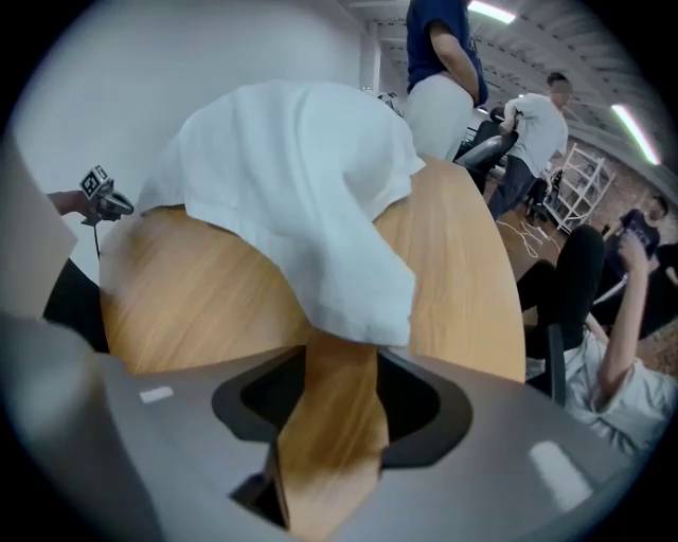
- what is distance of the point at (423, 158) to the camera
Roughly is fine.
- The point at (423, 158) sits about 40 cm away.
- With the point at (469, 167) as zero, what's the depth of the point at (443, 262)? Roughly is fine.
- Just about -68 cm.
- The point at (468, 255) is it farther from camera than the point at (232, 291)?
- yes
